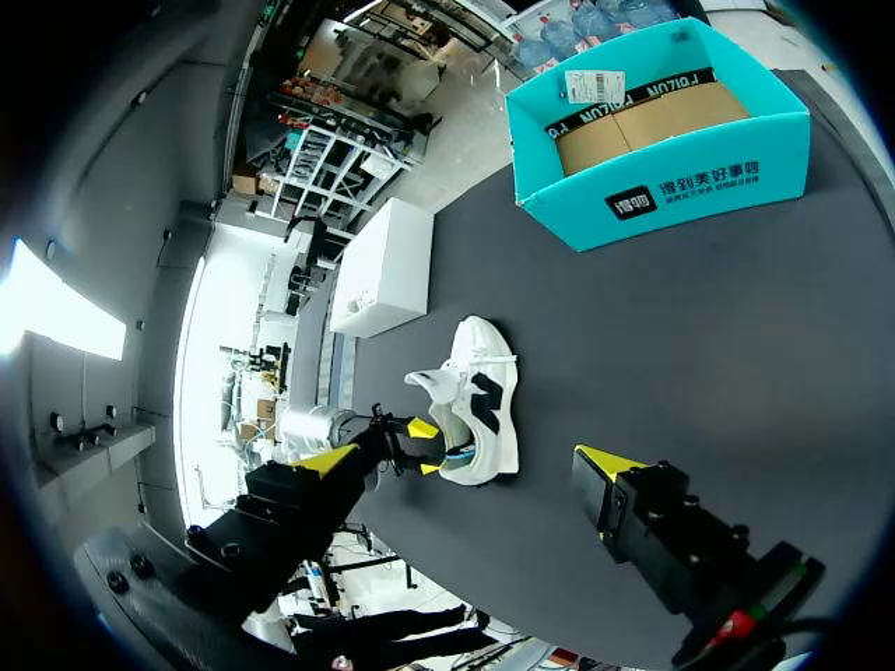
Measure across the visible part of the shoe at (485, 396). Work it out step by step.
True size: about 14.1 cm
Opposite edges: (432, 416), (515, 386)
Apparent size = sqrt((515 - 432)^2 + (416 - 386)^2) = 88 px
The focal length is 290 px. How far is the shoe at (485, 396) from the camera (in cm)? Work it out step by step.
Distance = focal length * true size / apparent size = 290 * 14.1 / 88 = 46.5 cm
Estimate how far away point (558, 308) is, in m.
0.445
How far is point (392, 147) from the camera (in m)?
2.749
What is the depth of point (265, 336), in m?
3.577
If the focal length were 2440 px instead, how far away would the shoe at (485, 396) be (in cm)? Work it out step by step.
Distance = focal length * true size / apparent size = 2440 * 14.1 / 88 = 391.0 cm
